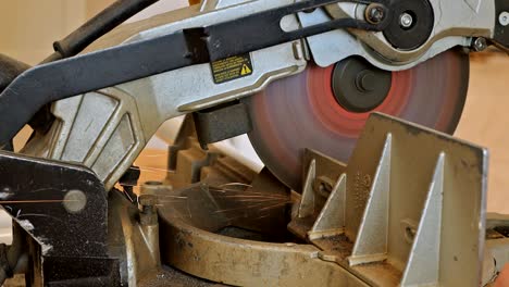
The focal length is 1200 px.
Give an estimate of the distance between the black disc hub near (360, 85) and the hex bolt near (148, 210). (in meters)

Just about 0.277 m.

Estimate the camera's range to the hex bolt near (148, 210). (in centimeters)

About 128.5 cm.

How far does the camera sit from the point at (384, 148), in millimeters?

Close to 1210 mm.

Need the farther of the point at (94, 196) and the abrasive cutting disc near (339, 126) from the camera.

The abrasive cutting disc near (339, 126).

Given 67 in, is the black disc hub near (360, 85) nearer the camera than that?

Yes.

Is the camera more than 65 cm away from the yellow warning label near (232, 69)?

Yes.

